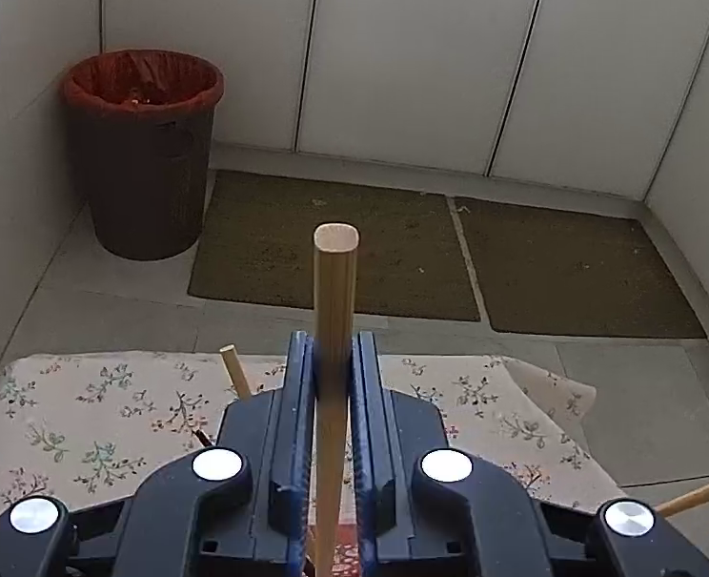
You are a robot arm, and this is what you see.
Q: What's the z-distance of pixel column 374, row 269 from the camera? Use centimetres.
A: 105.2 cm
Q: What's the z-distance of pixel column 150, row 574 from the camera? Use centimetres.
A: 6.2 cm
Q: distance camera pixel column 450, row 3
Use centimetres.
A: 94.1 cm
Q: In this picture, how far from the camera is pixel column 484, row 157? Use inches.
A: 46.1 in
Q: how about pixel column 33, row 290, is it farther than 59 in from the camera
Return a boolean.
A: False
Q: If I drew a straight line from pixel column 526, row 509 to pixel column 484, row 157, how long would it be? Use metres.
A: 1.161 m
